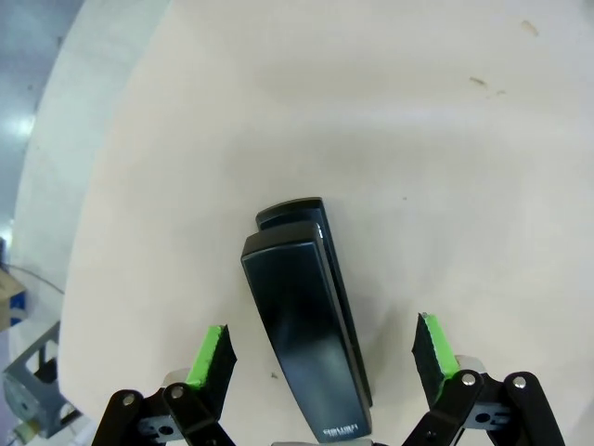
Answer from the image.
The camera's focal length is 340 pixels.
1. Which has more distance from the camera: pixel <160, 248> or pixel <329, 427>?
Pixel <160, 248>.
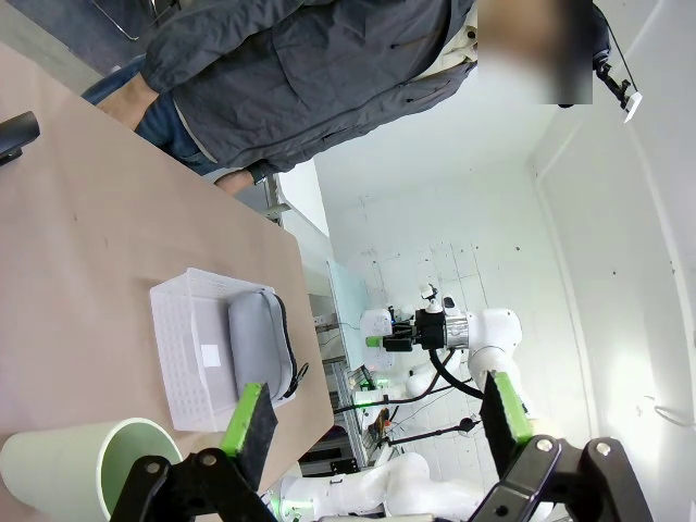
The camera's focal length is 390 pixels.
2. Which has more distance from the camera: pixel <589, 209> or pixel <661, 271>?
Pixel <589, 209>.
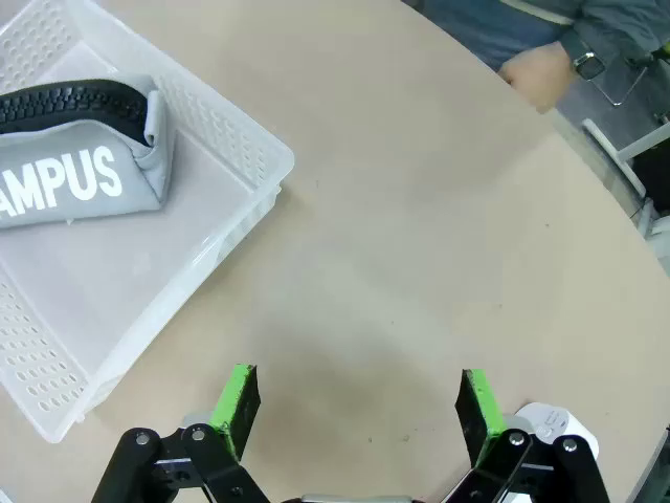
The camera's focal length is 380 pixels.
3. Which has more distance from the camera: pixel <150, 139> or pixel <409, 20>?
Pixel <409, 20>.
